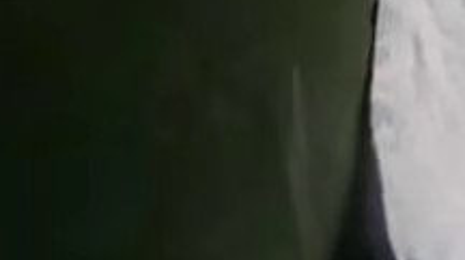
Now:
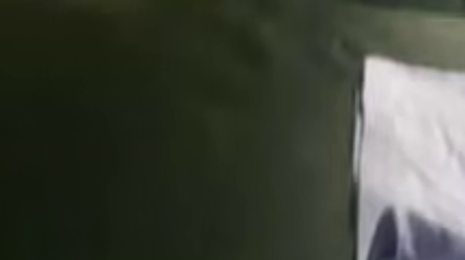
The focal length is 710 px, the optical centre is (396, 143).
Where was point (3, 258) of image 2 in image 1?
[112, 15]
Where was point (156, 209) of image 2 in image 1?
out of view
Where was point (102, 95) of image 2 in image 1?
out of view
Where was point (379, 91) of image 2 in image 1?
out of view
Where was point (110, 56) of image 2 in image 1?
out of view
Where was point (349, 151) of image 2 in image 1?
out of view
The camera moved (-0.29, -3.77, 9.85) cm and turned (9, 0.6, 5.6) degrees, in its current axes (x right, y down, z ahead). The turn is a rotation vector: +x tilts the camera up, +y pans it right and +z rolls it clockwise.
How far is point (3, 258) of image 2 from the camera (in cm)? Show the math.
Match in image 1: (112, 15)
Lens distortion: small
Without the rotation = (112, 15) rotated by (-9, -0.6, -5.6) degrees = (101, 156)
Disparity in y = 156 - 258 = -102 px
Pixels from centre = 156 - 143 = 13 px
Depth = (focal length * move down - pixels from centre * move ahead) / disparity = (710 * (-3.77) - 13 * 9.85) / (-102) = (-2676.7 - 128.05) / (-102) = -2804.75 / (-102) = 27.5 cm
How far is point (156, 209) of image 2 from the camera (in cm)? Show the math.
Match in image 1: out of view, so can't triangulate
Estimated depth ≈ 31.2 cm
